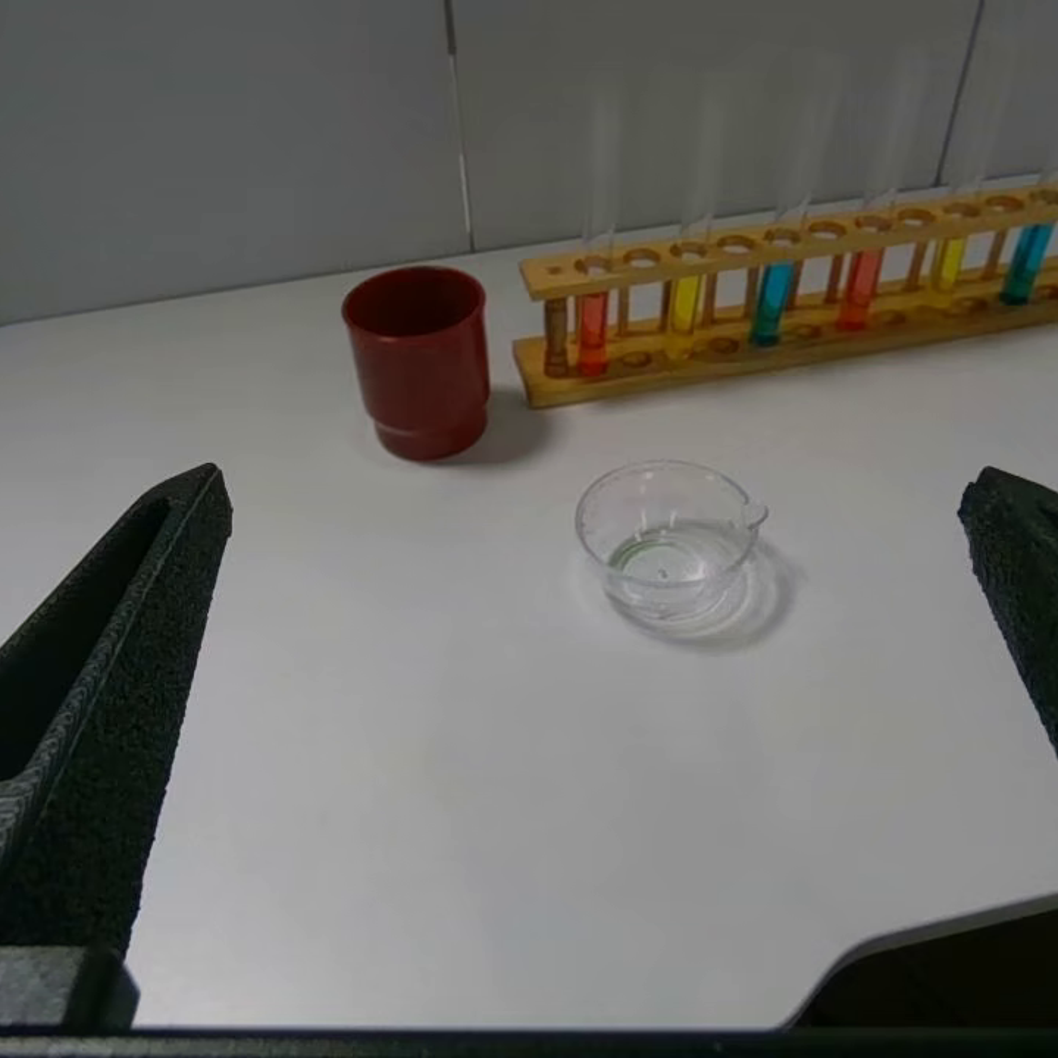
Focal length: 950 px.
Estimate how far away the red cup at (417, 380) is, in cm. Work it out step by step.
Actual size: about 11.2 cm
Opposite edges: (411, 268), (422, 459)
Size in the image = sqrt((422 - 411)^2 + (459 - 268)^2) = 191 px
Depth = focal length * actual size / size in the image = 950 * 11.2 / 191 = 55.7 cm
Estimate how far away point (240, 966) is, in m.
0.355
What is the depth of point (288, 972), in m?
0.352
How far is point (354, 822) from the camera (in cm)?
39.7
